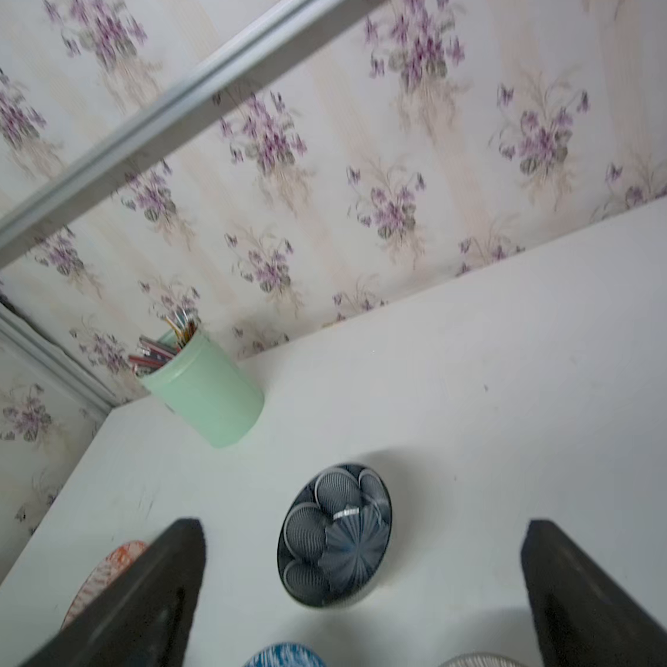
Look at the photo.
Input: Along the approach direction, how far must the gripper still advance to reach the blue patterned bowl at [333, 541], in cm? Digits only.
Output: 19.0
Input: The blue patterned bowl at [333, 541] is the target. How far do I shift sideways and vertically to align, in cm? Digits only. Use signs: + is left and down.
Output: (+2.1, +26.7)
